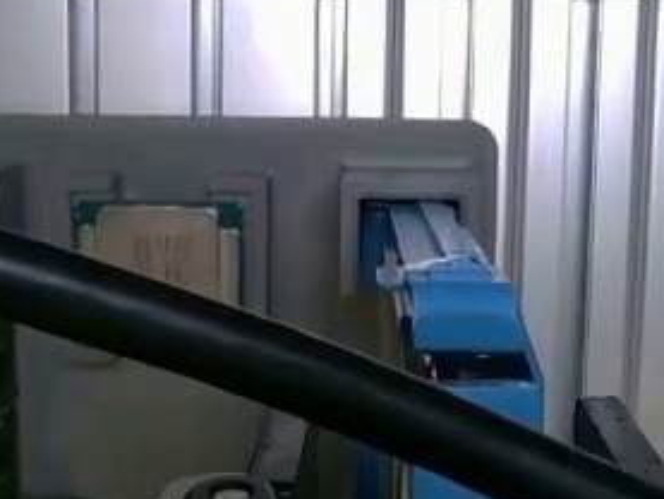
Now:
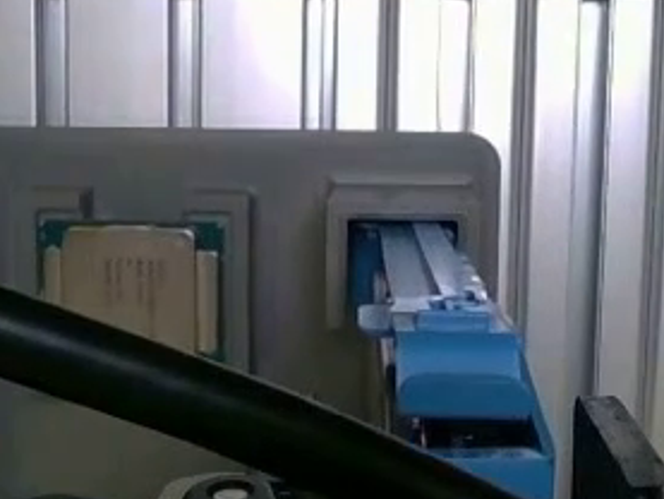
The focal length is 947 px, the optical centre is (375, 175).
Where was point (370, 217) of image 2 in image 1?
[379, 196]
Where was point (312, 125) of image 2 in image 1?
[324, 113]
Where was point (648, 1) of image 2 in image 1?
out of view
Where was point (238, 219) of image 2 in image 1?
[257, 199]
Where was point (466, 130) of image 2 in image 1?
[466, 117]
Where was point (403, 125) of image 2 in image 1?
[408, 113]
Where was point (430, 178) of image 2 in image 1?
[434, 161]
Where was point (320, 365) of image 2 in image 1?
[332, 334]
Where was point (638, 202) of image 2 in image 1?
[625, 184]
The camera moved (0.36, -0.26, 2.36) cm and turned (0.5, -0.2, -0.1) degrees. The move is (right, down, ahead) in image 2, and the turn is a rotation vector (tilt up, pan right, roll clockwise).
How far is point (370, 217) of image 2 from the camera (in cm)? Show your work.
Match in image 1: (379, 196)
Lens distortion: small
Corrected for the turn = (379, 196) rotated by (-0.5, 0.2, 0.1) degrees = (382, 204)
Shift in y = 204 - 217 = -13 px
Pixels from centre = 204 - 175 = 29 px
Depth = (focal length × move down - pixels from centre × move ahead) / shift = (947 × (-0.26) - 29 × 2.36) / (-13) = (-246.22 - 68.44) / (-13) = -314.66 / (-13) = 24.2 cm
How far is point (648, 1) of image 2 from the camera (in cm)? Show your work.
Match in image 1: out of view, so can't triangulate
Depth by eye ≈ 27.6 cm
